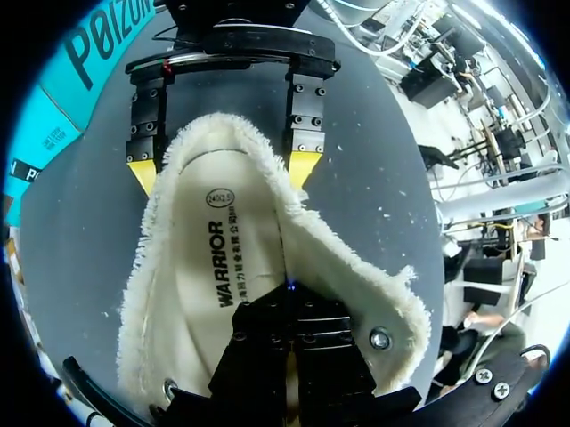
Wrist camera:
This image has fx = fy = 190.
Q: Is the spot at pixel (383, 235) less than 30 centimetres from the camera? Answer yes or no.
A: Yes
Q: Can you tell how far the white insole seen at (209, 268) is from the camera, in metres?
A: 0.098 metres
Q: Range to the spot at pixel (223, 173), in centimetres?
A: 10.5 centimetres
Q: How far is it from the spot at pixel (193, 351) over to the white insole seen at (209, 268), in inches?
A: 2.5 inches
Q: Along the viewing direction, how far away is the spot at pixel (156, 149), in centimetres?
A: 8.0 centimetres
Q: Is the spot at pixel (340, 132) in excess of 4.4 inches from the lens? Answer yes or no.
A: Yes
